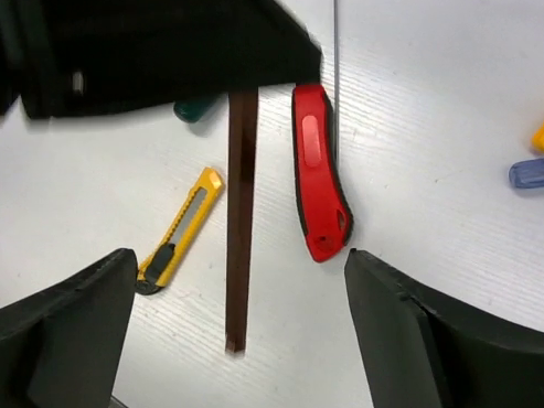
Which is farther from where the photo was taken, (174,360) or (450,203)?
(174,360)

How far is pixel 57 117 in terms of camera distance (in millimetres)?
106

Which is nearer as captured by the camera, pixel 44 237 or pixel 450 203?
pixel 450 203

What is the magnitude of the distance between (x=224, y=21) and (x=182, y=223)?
0.269 meters

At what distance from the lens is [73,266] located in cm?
40.1

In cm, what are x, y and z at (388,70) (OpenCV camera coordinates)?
(9.1, -10.5, 34.6)

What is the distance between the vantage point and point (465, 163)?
0.326m

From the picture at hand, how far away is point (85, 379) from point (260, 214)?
264 millimetres

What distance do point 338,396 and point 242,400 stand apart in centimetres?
7.7

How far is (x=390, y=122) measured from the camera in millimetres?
342

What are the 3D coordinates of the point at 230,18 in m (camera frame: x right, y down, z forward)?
(-0.012, -0.052, 0.120)

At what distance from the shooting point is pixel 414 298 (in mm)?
99

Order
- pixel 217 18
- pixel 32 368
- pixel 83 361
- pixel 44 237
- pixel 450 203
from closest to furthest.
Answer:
1. pixel 32 368
2. pixel 83 361
3. pixel 217 18
4. pixel 450 203
5. pixel 44 237

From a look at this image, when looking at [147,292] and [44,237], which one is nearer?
[147,292]

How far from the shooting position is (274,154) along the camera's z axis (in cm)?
36.2

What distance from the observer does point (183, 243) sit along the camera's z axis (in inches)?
14.45

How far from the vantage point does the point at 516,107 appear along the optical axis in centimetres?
32.1

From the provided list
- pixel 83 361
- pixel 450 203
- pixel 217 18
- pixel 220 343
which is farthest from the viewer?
pixel 220 343

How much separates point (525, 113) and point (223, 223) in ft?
0.789

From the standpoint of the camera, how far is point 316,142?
1.100ft

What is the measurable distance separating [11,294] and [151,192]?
18.5cm

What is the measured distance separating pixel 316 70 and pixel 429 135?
222mm

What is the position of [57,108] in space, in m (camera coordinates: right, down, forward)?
(-0.054, -0.024, 0.104)
